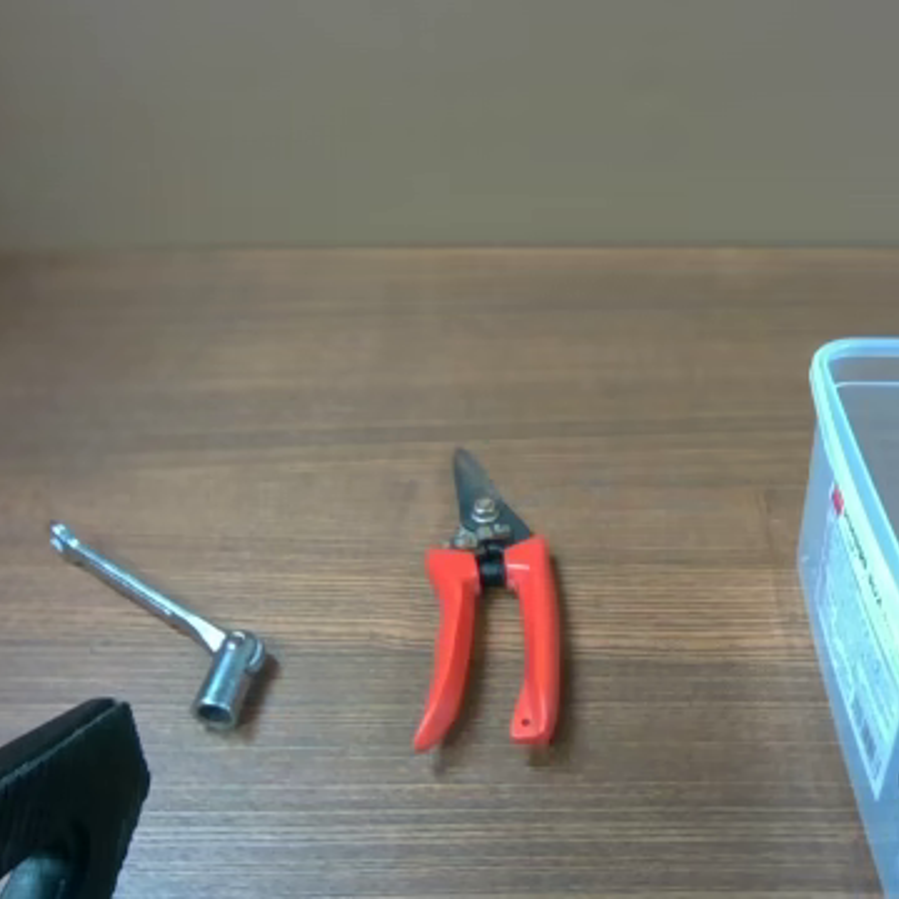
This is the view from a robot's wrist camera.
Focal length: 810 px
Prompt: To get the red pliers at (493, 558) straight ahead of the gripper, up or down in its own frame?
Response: Down.

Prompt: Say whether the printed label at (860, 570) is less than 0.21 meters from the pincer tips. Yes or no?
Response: Yes.

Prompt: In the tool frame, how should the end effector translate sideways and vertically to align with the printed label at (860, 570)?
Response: Right 0.089 meters / down 0.053 meters.

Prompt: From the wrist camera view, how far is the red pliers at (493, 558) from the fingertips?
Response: 0.244 meters.

